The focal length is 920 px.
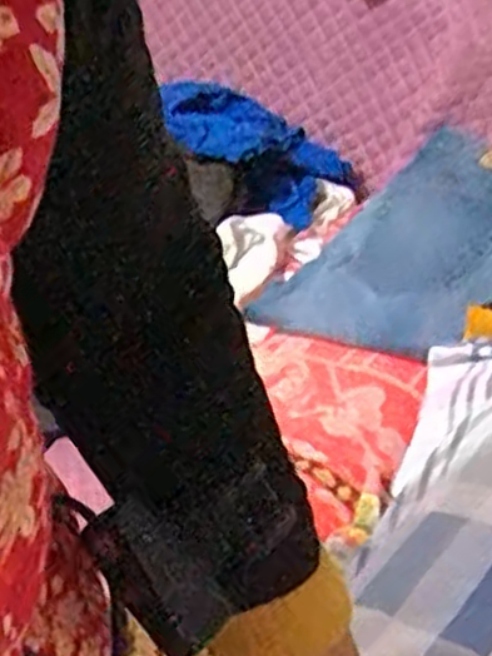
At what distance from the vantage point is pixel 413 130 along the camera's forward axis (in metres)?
1.171

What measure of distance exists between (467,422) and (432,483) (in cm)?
6.6

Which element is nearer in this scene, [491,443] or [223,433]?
[223,433]

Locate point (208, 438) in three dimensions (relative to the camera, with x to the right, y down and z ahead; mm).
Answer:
(-17, 51, 419)

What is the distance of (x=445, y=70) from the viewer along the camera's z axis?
1146mm

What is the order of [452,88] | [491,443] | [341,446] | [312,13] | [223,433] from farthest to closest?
[312,13] → [452,88] → [341,446] → [491,443] → [223,433]

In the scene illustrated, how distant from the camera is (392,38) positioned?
1195 mm

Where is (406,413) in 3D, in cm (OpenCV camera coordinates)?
(14.6, 7.9, 84.9)

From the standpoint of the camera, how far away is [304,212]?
3.952ft

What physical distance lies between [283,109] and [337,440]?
651 millimetres

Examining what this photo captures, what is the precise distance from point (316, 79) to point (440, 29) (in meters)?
0.190

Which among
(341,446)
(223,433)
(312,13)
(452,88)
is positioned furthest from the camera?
(312,13)

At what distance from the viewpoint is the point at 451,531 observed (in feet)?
2.116

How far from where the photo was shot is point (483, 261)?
966 millimetres

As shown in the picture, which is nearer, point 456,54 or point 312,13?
point 456,54

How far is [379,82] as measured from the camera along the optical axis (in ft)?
3.955

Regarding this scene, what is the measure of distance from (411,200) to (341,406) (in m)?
0.366

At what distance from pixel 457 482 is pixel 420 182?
0.528 metres

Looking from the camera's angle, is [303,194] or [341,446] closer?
[341,446]

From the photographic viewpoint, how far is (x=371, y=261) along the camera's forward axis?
1043 mm

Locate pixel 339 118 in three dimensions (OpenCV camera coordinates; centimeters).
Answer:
(12.3, -27.7, 126.0)

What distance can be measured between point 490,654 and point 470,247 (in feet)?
1.753

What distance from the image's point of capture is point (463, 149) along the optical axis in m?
1.103
